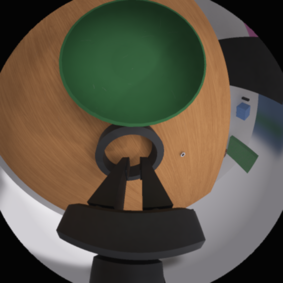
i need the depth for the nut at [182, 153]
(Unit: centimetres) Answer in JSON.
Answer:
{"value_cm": 17.9}
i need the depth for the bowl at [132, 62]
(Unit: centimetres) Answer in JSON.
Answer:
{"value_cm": 8.6}
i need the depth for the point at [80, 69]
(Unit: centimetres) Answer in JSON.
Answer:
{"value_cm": 6.3}
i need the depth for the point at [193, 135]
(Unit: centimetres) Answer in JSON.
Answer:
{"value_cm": 16.9}
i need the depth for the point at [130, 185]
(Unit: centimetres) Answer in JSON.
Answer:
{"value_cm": 20.3}
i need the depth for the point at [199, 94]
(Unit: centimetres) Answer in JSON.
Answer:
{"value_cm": 12.7}
